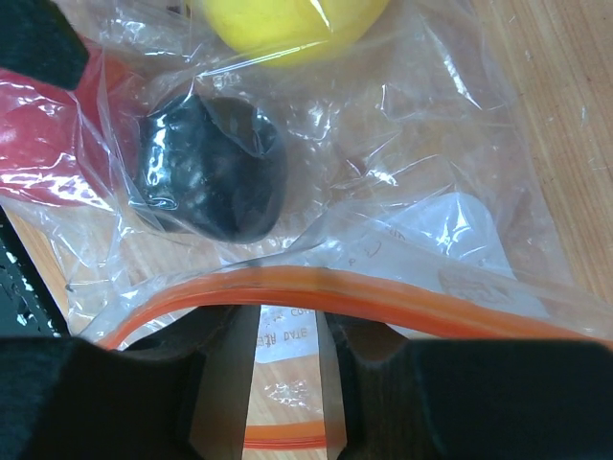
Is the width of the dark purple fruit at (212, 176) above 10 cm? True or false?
False

